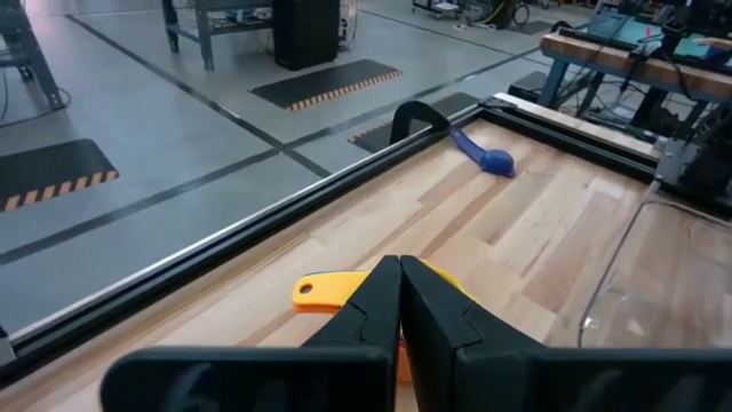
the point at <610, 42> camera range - 1.5m
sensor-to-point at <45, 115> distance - 2.3m
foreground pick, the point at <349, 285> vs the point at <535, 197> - the point at <349, 285>
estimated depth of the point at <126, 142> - 2.1m
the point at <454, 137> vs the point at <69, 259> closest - the point at <454, 137>
